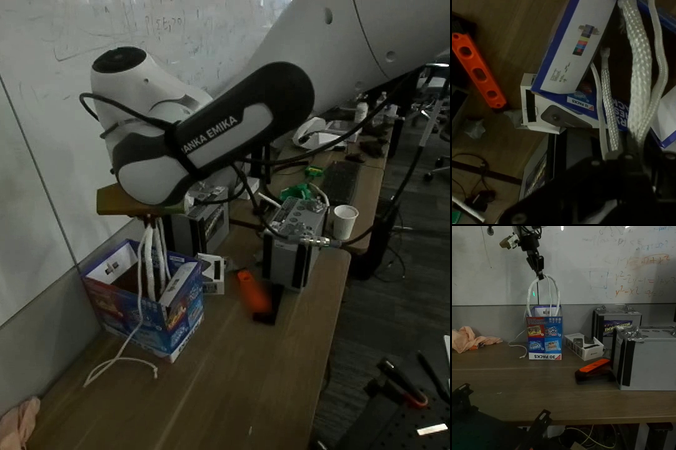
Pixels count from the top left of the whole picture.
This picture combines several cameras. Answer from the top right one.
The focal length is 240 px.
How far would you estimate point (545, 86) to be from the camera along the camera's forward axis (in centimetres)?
32.7

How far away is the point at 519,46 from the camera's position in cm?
53.7

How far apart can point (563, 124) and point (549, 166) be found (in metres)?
0.112

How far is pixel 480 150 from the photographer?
724 millimetres

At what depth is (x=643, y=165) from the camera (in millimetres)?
144

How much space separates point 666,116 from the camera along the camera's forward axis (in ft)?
1.280

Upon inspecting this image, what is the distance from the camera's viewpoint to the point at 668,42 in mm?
466

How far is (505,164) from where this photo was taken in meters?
0.759

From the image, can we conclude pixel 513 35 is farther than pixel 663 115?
Yes

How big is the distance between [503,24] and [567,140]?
29.7cm

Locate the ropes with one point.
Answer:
(641, 65)

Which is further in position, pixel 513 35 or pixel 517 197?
pixel 517 197

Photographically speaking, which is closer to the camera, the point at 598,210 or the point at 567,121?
the point at 598,210

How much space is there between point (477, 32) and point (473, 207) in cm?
59.1

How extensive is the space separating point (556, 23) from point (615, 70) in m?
0.171

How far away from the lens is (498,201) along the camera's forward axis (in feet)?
2.866

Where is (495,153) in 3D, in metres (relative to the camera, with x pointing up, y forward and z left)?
(-0.125, 0.731, 0.200)

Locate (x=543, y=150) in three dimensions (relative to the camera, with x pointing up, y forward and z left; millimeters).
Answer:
(-100, 628, 52)
